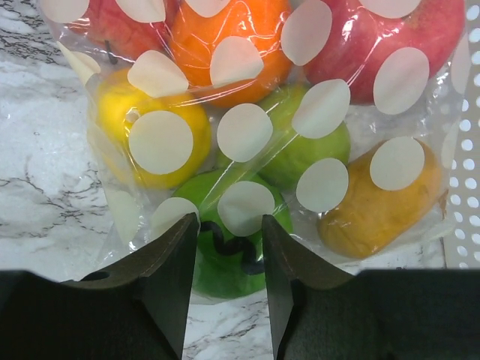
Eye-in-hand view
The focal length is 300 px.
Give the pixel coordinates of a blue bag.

The camera can't see the blue bag from here.

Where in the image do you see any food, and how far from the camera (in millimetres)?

[233, 38], 138 mm

